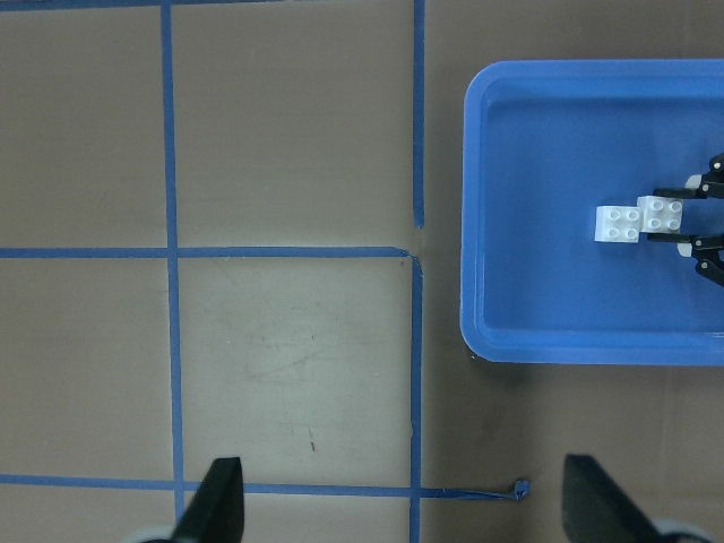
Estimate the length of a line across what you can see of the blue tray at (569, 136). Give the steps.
Actual size ≈ 26.5 cm
Opposite edges: (592, 61), (592, 362)
Size in the image = 362 − 61 = 301 px
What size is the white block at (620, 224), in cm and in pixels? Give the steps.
Actual size ≈ 3.9 cm
Opposite edges: (597, 223), (641, 225)
Size in the image = √((641 − 597)² + (225 − 223)²) = 44 px
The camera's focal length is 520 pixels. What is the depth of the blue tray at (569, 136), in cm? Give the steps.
Distance from the camera = focal length × actual size / size in the image = 520 × 26.5 / 301 = 45.8 cm
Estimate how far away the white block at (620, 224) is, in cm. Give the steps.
Distance from the camera = focal length × actual size / size in the image = 520 × 3.9 / 44 = 46.1 cm
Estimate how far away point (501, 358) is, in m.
0.479
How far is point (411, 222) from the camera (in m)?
0.504
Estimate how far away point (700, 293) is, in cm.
49.2
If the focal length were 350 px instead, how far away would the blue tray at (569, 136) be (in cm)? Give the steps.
Distance from the camera = focal length × actual size / size in the image = 350 × 26.5 / 301 = 30.8 cm
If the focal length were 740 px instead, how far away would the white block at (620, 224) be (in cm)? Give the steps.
Distance from the camera = focal length × actual size / size in the image = 740 × 3.9 / 44 = 65.6 cm
